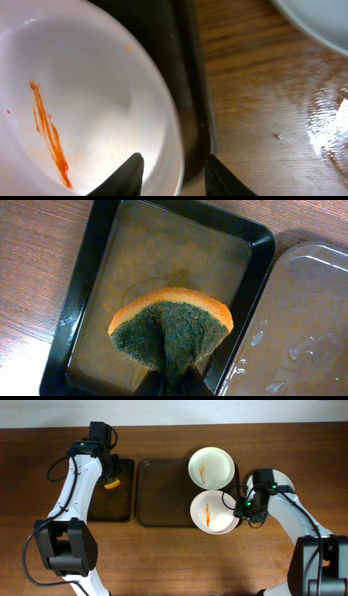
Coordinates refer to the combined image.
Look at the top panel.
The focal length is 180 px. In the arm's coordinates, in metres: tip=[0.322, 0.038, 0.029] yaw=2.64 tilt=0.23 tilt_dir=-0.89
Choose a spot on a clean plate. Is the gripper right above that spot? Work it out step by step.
Clean plate: pixel (315, 17)
Where the gripper would land: (183, 127)
Gap right in the image ≈ 0.067 m
Gap up in the image ≈ 0.073 m
Image right, in the arm's axes = (cos(yaw), sin(yaw)) = (cos(2.64), sin(2.64)) = (-0.877, 0.481)
Image up, in the arm's axes = (-sin(yaw), cos(yaw)) = (-0.481, -0.877)
Move = gap right × image right + gap up × image up = 0.067 × (-0.877, 0.481) + 0.073 × (-0.481, -0.877) = (-0.094, -0.032) m
New position = tip + move = (0.322, 0.038) + (-0.094, -0.032) = (0.228, 0.006) m
Distance to move = √((-0.094)² + (-0.032)²) = 0.099 m
Lined up (within 0.02 m)? 0.099 ≥ 0.02, so no
